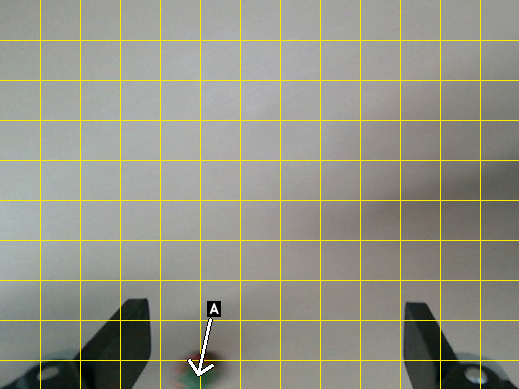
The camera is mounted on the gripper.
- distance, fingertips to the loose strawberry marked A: 25 cm
